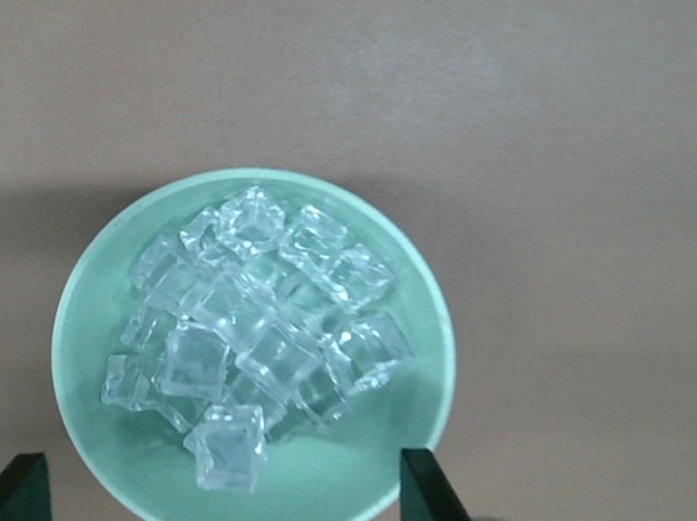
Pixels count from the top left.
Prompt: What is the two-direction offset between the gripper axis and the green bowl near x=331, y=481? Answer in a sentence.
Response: The in-plane displacement from the gripper axis to the green bowl near x=331, y=481 amounts to 3.5 cm right and 3.0 cm down.

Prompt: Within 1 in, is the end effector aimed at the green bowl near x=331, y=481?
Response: no

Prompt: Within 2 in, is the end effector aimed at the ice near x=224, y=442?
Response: yes

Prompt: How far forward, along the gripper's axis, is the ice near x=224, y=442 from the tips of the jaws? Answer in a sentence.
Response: The approach depth from the fingertips to the ice near x=224, y=442 is about 5.5 cm.

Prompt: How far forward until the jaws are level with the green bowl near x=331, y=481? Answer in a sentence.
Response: The forward offset of the green bowl near x=331, y=481 from the gripper's fingertips along the gripper's axis is 4.6 cm.

